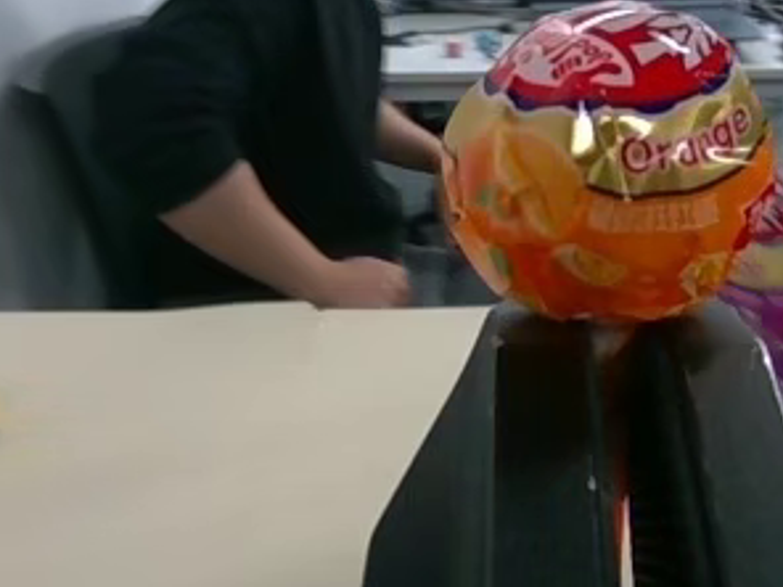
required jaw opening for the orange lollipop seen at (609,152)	1.0 inches
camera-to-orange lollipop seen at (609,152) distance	3.1 inches
